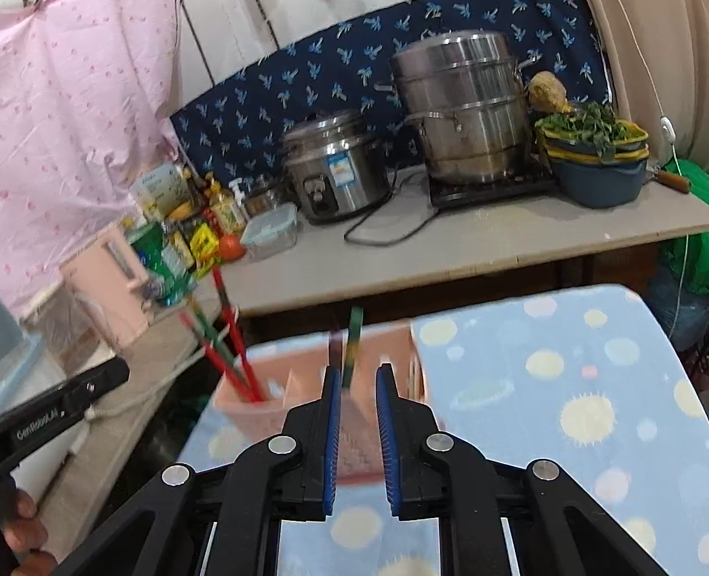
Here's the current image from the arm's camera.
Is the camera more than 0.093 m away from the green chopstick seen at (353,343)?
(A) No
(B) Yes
(B) Yes
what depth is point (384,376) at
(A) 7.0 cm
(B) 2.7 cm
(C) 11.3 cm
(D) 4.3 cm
(C) 11.3 cm
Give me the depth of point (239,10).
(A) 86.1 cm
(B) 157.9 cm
(A) 86.1 cm
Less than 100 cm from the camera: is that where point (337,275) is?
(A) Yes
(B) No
(A) Yes
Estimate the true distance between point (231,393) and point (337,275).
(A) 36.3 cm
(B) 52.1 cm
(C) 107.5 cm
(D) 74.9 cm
(A) 36.3 cm
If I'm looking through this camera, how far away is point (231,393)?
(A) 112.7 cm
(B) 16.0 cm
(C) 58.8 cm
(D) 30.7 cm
(D) 30.7 cm
